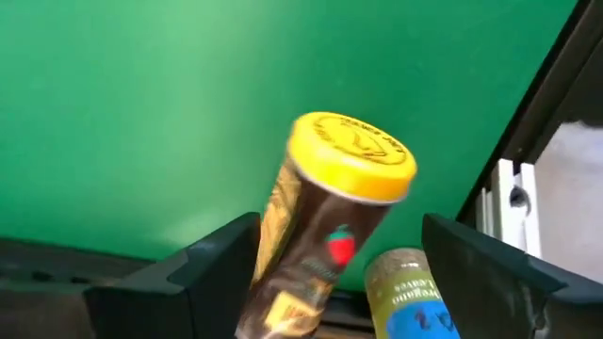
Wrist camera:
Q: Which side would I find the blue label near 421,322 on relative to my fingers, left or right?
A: Right.
